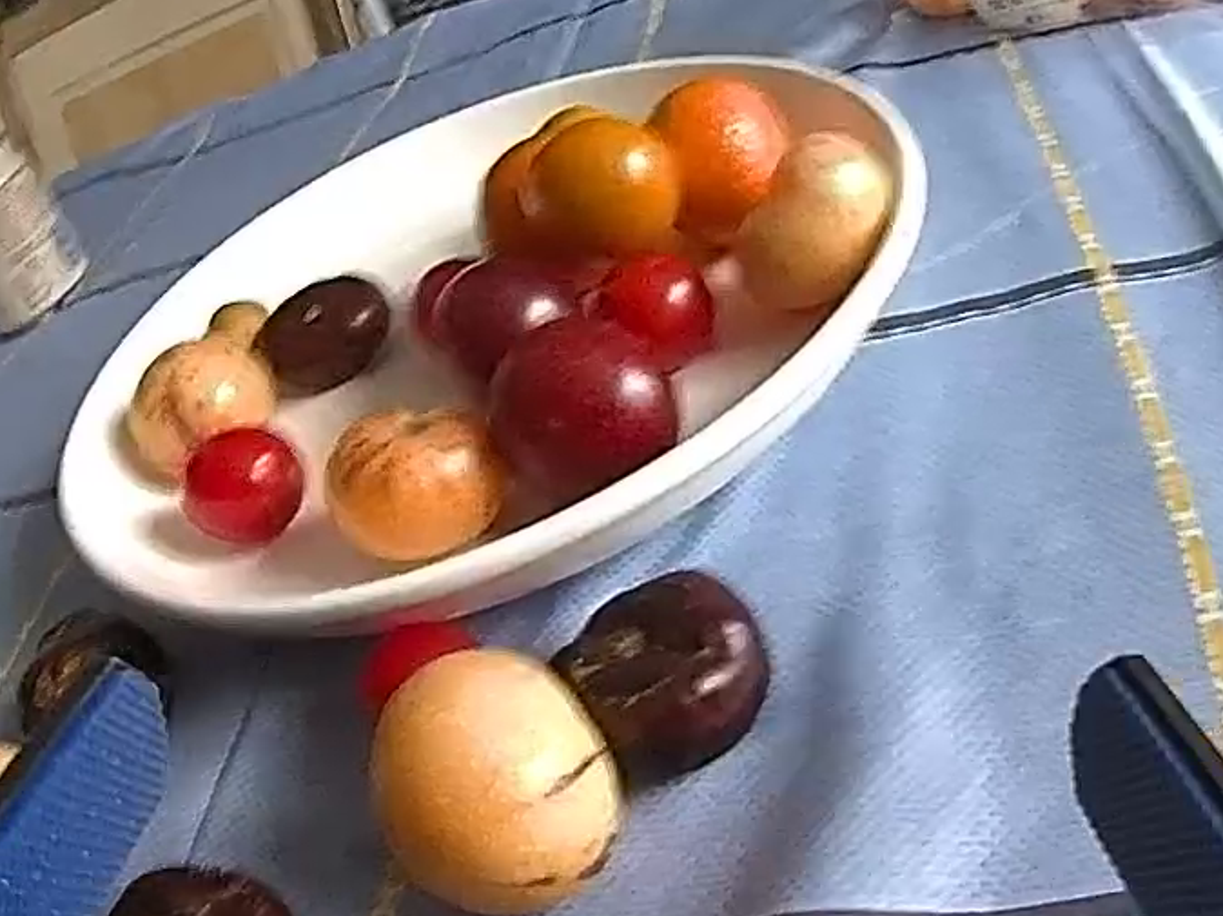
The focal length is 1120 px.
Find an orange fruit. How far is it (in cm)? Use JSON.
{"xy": [606, 184], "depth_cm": 27.8}
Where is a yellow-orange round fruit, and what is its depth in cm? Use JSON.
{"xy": [496, 791], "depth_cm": 16.6}
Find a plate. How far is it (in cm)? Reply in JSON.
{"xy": [394, 209], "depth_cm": 40.8}
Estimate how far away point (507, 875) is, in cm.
16.4
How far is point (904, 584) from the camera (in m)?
0.214
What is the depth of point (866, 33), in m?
0.440
